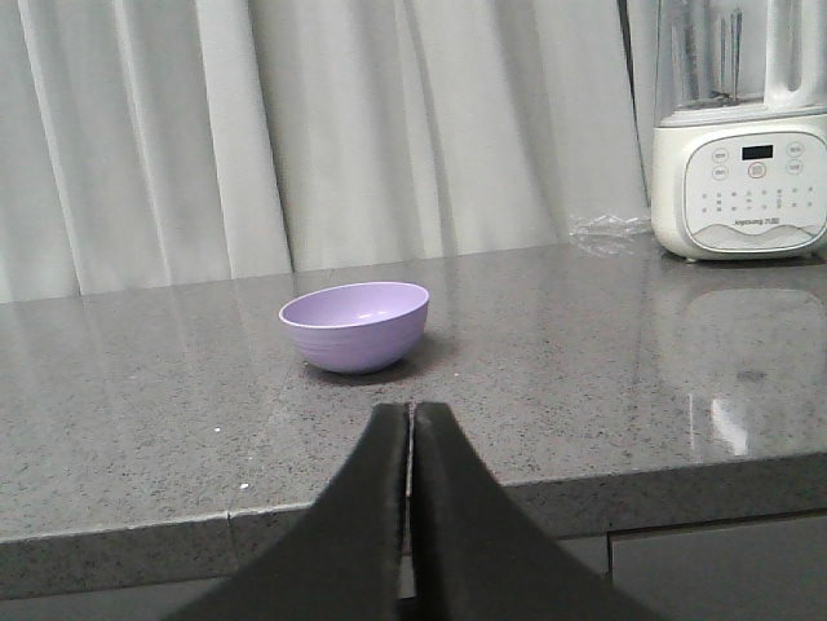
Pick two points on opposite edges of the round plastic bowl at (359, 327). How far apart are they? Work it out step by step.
Real span: about 11.3 cm
Endpoints: (287, 327), (423, 327)
Apparent span = 423 - 287 = 136 px
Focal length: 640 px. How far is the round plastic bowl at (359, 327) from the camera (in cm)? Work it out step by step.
Distance from the camera = focal length * real span / apparent span = 640 * 11.3 / 136 = 53.2 cm
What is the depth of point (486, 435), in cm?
43.5
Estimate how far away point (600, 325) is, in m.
0.618
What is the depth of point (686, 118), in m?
0.772
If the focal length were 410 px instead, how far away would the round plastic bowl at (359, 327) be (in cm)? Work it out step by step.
Distance from the camera = focal length * real span / apparent span = 410 * 11.3 / 136 = 34.1 cm
